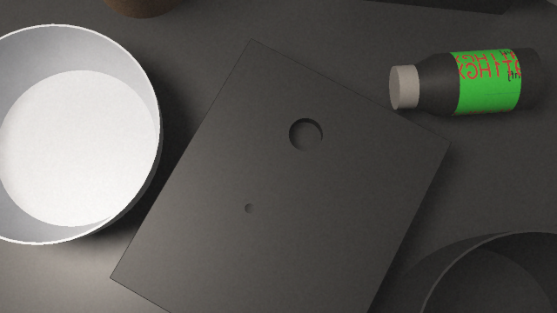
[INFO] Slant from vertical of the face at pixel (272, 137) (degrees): 90 degrees
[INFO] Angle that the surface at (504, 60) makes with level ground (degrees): 21 degrees
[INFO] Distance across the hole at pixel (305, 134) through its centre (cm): 2.2 cm
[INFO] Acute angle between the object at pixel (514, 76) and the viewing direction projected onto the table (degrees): 85 degrees
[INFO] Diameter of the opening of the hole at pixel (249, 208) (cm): 0.6 cm
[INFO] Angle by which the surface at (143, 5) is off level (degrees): 88 degrees
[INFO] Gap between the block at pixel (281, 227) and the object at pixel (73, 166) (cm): 0.9 cm
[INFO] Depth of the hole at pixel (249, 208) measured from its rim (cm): 0.3 cm
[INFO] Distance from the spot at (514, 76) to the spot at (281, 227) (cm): 18.0 cm
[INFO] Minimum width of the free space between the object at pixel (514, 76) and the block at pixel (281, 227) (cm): 0.8 cm
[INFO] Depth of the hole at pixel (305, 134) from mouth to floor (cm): 1.1 cm
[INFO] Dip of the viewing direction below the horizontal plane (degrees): 79 degrees
